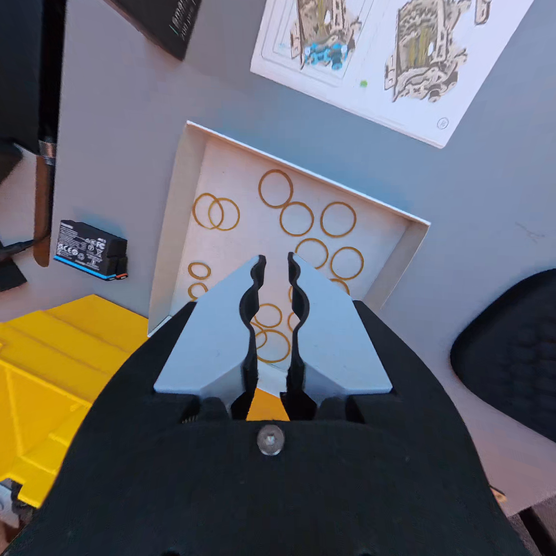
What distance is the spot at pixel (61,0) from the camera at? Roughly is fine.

17 centimetres

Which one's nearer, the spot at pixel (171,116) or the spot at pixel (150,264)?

The spot at pixel (171,116)

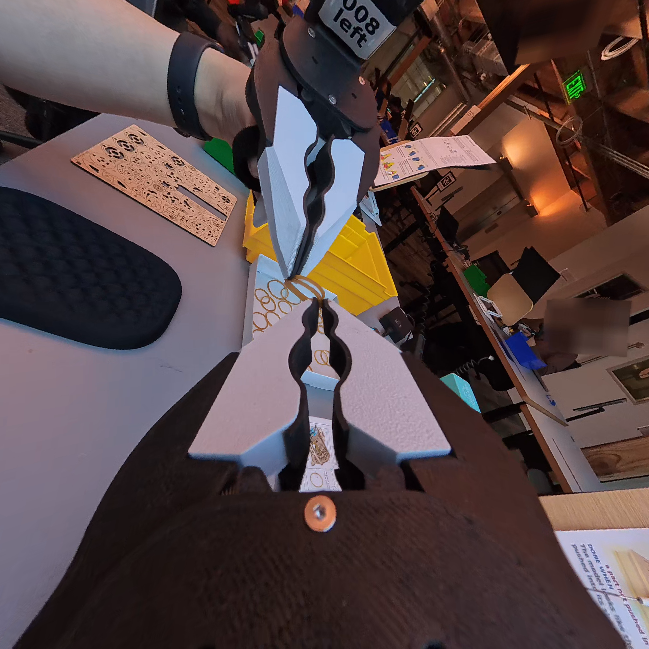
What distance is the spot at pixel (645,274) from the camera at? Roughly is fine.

348 centimetres

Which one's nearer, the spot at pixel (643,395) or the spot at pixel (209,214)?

The spot at pixel (209,214)

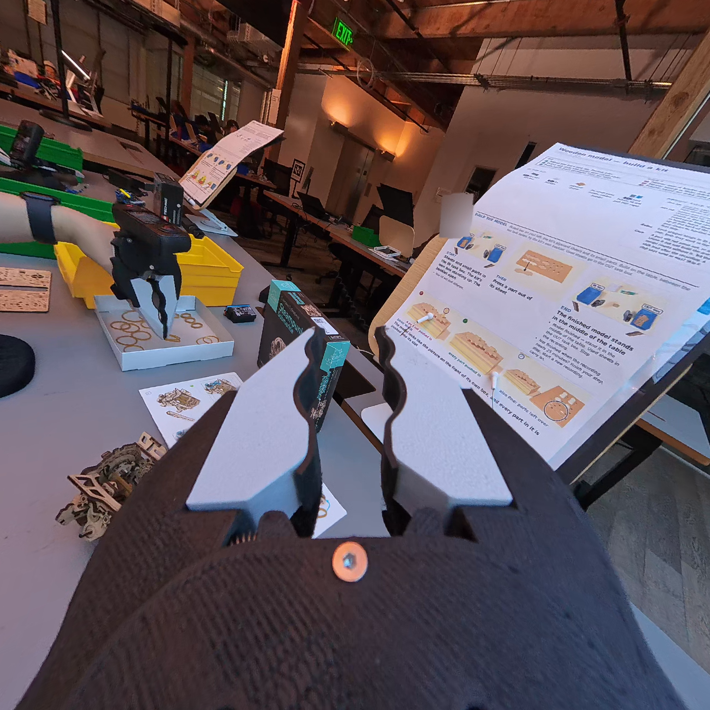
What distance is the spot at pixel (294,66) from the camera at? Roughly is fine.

441 centimetres

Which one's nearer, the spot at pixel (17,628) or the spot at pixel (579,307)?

The spot at pixel (17,628)

